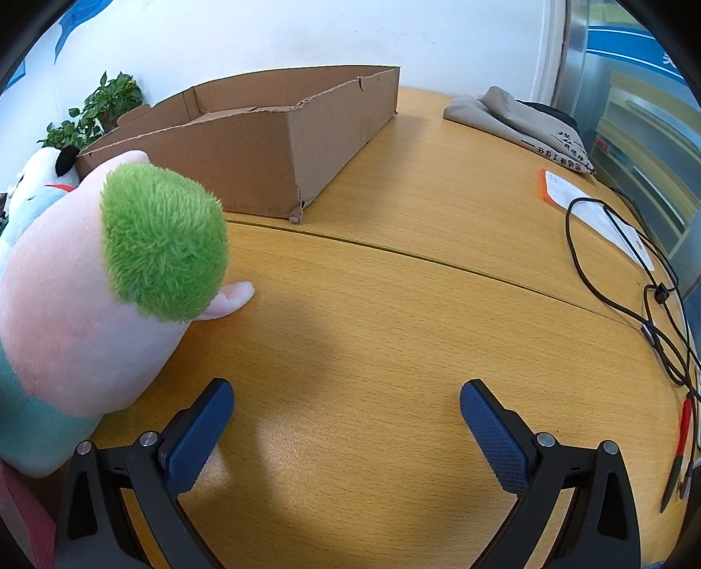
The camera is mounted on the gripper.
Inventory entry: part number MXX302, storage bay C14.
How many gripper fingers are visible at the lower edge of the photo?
Two gripper fingers

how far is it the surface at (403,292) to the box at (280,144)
~11.2 centimetres

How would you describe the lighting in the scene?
Bright and even, with soft shadows

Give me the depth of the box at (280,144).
~14.2 centimetres

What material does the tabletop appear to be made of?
Wood or wood laminate

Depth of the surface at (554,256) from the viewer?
~17.0 centimetres

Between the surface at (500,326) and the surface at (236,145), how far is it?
~19.1 centimetres

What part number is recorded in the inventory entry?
The recorded part number is MXX302.

